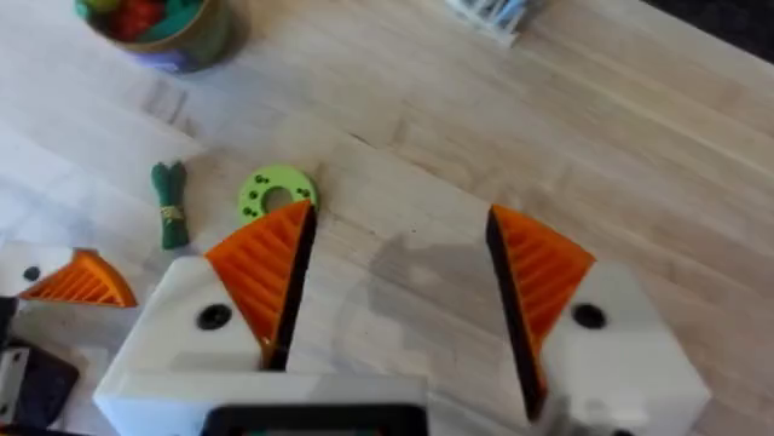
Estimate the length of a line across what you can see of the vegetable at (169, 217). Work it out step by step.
True size ≈ 9.7 cm
Edge pixels: (168, 165), (171, 249)
Size in pixels = √((171 − 168)² + (249 − 165)²) = 84 px
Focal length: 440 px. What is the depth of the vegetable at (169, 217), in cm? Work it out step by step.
Depth = focal length × true size / size in pixels = 440 × 9.7 / 84 = 50.8 cm
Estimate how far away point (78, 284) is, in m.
0.33
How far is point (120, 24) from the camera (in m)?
0.47
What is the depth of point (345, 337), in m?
0.51
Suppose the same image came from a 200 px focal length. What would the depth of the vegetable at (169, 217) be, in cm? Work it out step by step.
Depth = focal length × true size / size in pixels = 200 × 9.7 / 84 = 23.1 cm
